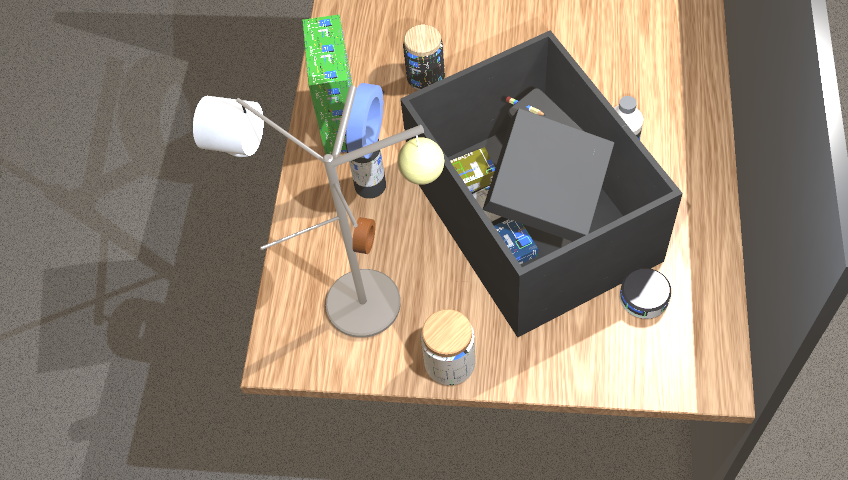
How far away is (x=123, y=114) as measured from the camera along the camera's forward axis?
113.93 inches

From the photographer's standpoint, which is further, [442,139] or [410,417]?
[410,417]

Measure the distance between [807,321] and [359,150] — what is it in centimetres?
65.0

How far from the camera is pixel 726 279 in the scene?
182.9 centimetres

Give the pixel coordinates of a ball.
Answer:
[420, 161]

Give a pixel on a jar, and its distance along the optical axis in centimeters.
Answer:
[423,56], 199.6 centimeters

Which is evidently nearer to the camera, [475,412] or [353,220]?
[353,220]

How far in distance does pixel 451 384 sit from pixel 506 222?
0.318 meters

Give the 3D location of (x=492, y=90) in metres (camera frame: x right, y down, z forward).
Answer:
(0.124, -0.270, 1.895)

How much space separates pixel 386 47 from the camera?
2149 mm

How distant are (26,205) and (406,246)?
4.360 ft

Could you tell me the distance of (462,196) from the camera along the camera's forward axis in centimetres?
171.0

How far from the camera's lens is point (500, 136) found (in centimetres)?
201.2

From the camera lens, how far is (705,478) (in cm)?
212.2

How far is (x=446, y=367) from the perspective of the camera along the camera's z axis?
66.56 inches

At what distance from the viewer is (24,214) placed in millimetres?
2743

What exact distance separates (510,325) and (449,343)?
17.9cm

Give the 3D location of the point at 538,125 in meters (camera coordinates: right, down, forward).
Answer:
(0.189, -0.189, 1.731)

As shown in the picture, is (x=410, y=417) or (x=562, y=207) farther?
(x=410, y=417)
